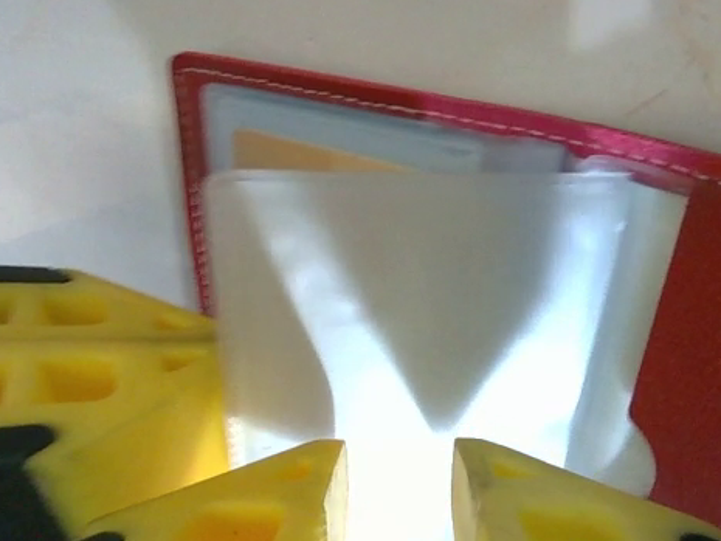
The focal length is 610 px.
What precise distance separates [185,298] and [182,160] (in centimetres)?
4.1

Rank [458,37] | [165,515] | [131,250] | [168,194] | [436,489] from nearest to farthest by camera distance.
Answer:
[165,515], [458,37], [436,489], [168,194], [131,250]

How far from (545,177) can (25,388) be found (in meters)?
0.075

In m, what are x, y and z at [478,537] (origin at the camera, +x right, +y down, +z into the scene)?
(0.013, 0.030, 0.069)

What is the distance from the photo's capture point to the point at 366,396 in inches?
4.26

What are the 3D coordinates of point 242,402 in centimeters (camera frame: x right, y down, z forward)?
(-1.9, 2.1, 10.1)

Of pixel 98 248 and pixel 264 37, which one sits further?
pixel 98 248

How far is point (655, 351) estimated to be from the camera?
0.084m

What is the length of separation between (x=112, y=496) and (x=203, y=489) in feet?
0.038

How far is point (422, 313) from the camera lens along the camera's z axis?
10.0 cm

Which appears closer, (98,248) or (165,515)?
(165,515)

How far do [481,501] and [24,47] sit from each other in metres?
0.168

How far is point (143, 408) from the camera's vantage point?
8.2cm

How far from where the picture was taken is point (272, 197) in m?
0.099

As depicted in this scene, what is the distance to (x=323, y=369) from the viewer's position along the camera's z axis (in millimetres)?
108

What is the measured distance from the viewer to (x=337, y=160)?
0.368 feet

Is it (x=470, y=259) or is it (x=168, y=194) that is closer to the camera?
(x=470, y=259)

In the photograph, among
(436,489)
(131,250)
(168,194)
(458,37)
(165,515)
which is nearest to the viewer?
(165,515)

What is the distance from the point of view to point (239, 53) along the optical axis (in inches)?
4.69

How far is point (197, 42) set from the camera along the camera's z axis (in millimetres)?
125

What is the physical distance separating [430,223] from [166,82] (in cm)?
7.7

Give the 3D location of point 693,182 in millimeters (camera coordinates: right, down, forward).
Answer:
(42, -11, 75)

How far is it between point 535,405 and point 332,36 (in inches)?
2.79
